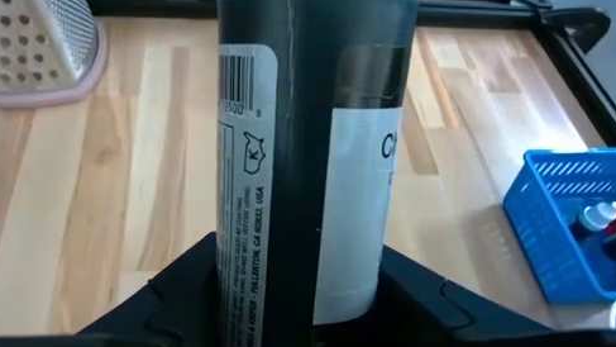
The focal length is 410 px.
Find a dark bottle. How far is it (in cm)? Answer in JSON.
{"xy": [319, 25], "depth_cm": 5.7}
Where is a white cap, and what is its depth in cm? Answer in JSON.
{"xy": [600, 214], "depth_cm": 30.4}
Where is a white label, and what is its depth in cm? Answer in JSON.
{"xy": [363, 127], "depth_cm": 6.2}
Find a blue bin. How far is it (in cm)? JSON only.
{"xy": [566, 180], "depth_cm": 33.0}
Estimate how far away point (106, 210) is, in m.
0.314
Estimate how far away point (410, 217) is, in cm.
33.3
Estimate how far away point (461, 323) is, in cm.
6.0
